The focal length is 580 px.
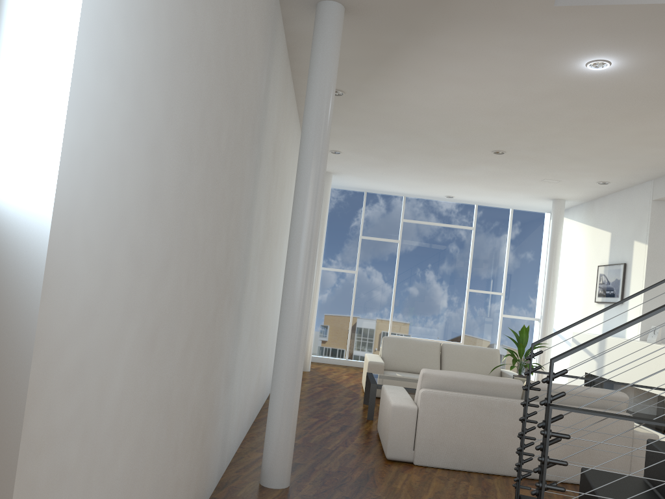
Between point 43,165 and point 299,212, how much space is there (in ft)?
6.54

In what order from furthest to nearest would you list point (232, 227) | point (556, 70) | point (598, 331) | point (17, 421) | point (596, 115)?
point (598, 331), point (596, 115), point (556, 70), point (232, 227), point (17, 421)

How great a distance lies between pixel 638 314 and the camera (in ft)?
18.2

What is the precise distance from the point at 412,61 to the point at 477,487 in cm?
248

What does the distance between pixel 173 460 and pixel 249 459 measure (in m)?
1.46

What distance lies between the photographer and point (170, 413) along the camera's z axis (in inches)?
66.1

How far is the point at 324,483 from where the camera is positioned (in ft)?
9.57

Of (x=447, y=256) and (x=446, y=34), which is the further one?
(x=447, y=256)

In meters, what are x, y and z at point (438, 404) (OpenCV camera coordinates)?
(0.63, 0.83, 3.42)

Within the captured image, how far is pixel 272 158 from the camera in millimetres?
3394

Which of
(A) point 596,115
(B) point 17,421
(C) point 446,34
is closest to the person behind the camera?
(B) point 17,421

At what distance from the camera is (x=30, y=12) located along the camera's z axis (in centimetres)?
86

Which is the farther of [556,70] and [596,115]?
[596,115]

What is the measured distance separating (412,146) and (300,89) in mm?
1550

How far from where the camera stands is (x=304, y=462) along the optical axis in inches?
127

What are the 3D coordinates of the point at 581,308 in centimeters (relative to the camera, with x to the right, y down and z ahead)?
(294, 52, 680)

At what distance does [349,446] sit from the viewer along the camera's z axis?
12.1 ft

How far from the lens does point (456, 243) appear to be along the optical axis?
800 cm

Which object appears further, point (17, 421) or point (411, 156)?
point (411, 156)

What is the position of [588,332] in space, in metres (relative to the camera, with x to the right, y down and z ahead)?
(2.91, 0.78, 6.55)

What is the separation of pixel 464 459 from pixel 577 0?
2514 mm

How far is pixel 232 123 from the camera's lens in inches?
82.3

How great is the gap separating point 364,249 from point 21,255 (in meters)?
7.19
